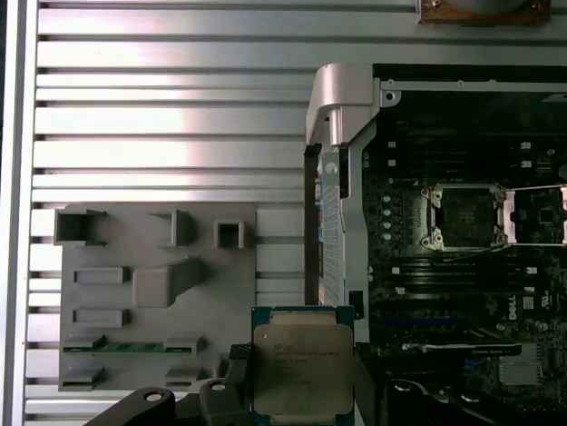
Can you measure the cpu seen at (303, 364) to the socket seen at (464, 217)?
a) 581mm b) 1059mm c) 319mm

c) 319mm

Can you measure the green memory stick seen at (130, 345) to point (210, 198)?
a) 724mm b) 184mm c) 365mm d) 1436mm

b) 184mm

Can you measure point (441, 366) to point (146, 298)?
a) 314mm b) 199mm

a) 314mm

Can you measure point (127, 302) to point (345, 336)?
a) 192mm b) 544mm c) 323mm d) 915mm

c) 323mm

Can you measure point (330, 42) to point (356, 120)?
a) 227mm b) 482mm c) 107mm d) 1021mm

a) 227mm

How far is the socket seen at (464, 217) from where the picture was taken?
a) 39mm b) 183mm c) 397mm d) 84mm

c) 397mm

